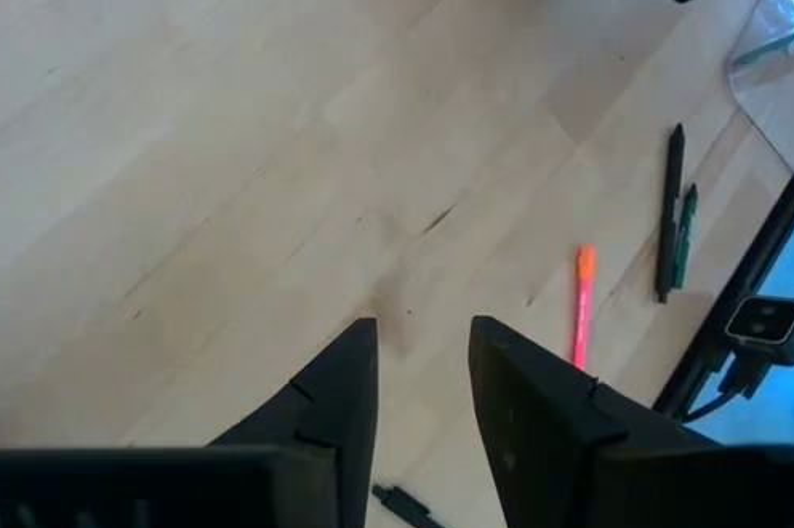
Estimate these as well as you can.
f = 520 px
Q1. Distance of the pink pen at x=586, y=255 from the gripper fingertips?
A) 62.9 centimetres
B) 30.2 centimetres
C) 14.5 centimetres
D) 130.6 centimetres
A1. B

